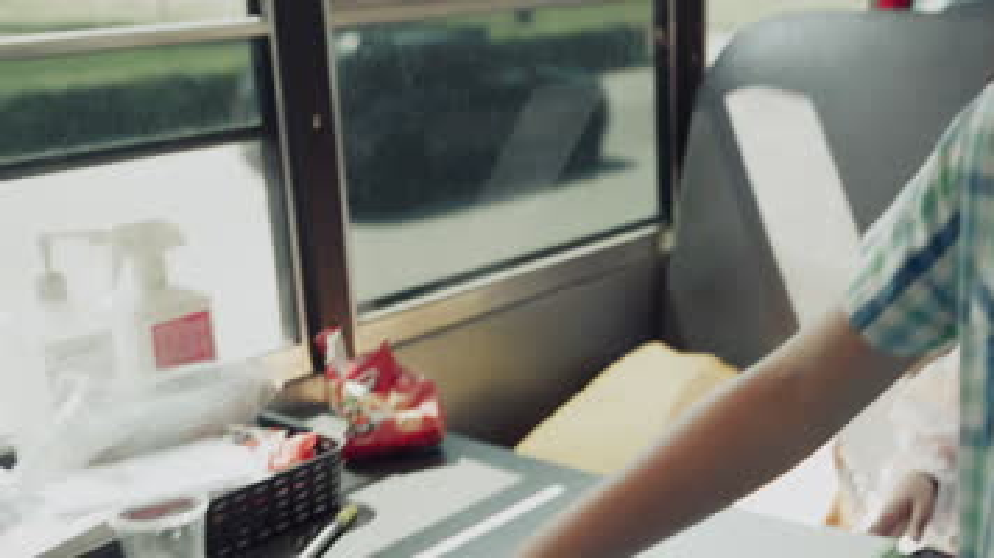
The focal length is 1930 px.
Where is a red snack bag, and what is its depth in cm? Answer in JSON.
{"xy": [381, 400], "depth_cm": 209.9}
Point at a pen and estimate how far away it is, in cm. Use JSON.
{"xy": [319, 545], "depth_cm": 185.9}
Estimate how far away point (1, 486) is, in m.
1.804
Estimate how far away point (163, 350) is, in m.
1.980
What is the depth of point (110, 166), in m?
2.036
